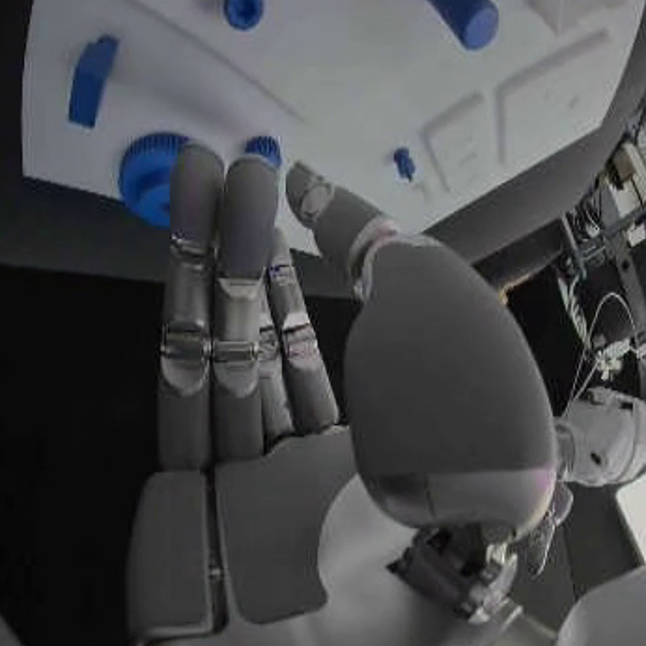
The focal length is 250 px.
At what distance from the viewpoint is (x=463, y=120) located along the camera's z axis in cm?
13.6

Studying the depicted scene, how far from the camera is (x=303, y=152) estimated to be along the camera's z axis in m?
0.149

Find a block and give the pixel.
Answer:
(90,83)

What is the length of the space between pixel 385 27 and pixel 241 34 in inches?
2.43

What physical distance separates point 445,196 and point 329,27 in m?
0.219

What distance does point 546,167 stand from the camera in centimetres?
22.4

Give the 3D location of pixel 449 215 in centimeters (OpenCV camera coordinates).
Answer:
(16.6, -11.1, 29.2)

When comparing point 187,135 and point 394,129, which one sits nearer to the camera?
point 187,135

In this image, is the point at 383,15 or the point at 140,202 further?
the point at 140,202

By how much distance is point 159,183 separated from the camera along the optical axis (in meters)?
0.112

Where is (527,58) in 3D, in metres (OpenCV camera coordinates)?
(0.134, -0.136, 0.092)

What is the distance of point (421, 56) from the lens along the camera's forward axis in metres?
0.094

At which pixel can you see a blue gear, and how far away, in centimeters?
[144,178], 11.3 centimeters

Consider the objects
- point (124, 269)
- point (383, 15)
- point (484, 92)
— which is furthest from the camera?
point (124, 269)

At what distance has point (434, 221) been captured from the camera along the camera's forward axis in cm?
29.8

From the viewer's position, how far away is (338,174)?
0.177 m

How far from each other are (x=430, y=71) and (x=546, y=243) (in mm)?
1310

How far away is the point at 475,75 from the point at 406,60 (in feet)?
0.191

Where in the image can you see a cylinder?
[456, 0]

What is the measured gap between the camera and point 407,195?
0.743ft
